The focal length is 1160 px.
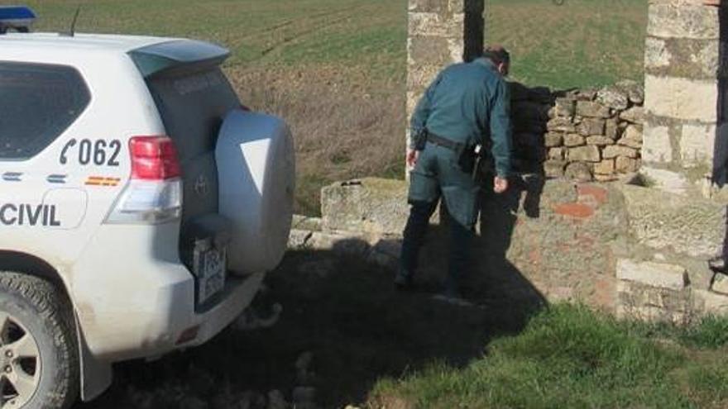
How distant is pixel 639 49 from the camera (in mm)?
39281

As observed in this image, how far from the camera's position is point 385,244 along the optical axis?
28.7ft

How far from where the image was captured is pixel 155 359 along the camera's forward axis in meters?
5.99

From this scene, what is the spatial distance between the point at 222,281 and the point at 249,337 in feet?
4.15

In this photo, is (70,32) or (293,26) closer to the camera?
(70,32)

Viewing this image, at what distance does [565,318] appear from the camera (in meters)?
7.37

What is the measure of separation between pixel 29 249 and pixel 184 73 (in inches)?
47.0

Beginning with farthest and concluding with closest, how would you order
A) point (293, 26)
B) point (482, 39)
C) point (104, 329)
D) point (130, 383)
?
1. point (293, 26)
2. point (482, 39)
3. point (130, 383)
4. point (104, 329)

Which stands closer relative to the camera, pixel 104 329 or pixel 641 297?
pixel 104 329

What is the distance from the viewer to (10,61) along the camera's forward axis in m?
5.37

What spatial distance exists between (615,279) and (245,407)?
2.95 m

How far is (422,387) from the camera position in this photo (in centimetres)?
606

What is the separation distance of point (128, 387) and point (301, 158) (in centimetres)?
741

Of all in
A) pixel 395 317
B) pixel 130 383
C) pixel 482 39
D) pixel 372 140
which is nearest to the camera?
pixel 130 383

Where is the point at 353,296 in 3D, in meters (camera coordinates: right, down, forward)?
(-0.07, 0.62, 7.85)

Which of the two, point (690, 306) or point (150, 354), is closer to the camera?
point (150, 354)

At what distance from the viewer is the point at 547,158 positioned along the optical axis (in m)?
9.44

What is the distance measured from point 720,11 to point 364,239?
10.0 feet

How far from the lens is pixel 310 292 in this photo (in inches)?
310

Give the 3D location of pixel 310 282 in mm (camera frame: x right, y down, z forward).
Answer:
(-374, 545, 8109)

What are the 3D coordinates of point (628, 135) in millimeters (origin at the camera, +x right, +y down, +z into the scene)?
(2089, -549, 9148)

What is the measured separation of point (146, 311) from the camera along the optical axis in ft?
16.8

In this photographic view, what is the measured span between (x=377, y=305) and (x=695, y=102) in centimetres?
259
